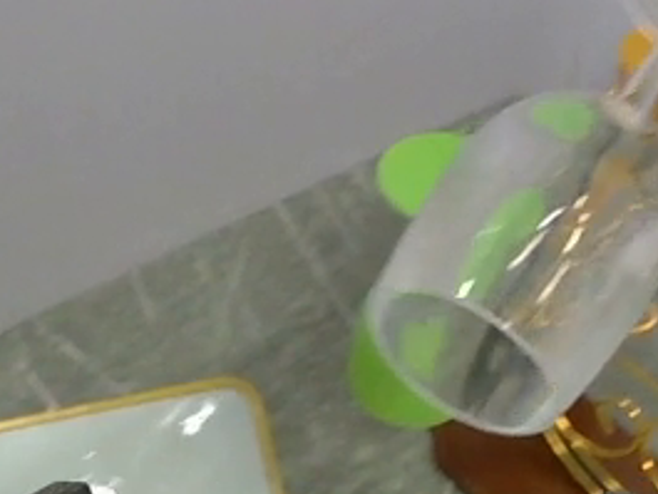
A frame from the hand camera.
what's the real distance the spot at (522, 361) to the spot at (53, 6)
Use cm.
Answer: 46.9
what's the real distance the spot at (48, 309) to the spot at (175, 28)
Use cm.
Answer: 23.9
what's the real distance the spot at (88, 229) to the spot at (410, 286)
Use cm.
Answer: 53.9
